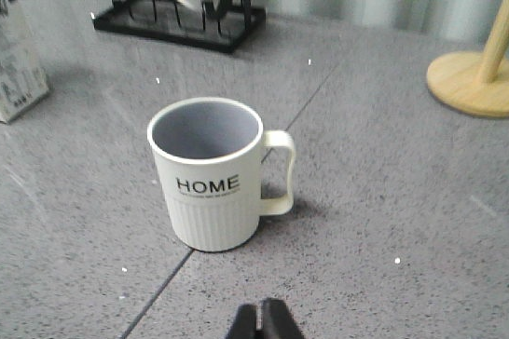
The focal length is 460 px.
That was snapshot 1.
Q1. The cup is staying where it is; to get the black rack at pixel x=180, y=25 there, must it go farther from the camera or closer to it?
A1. closer

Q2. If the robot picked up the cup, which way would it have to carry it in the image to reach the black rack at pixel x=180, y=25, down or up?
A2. up

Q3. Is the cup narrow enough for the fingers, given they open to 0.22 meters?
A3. yes

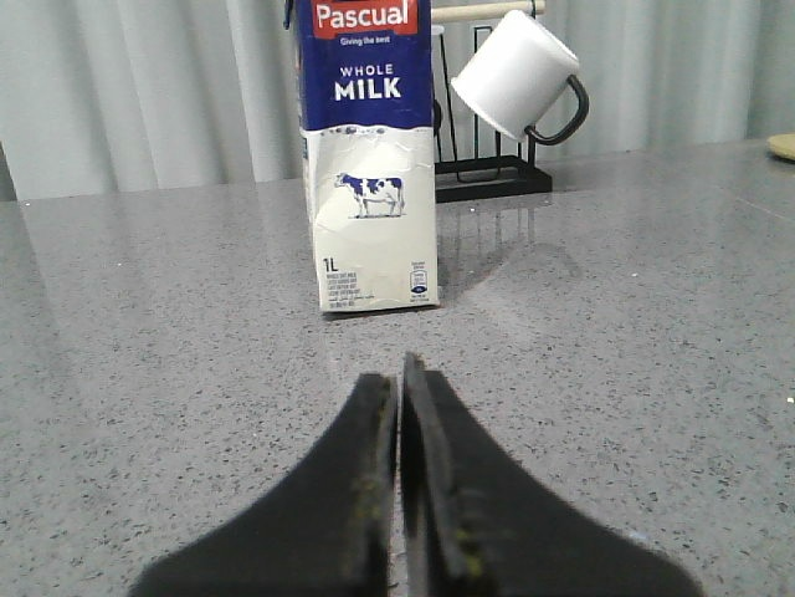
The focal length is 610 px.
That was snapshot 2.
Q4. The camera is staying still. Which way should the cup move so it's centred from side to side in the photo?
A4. left

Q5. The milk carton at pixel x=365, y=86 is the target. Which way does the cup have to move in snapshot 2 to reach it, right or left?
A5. left

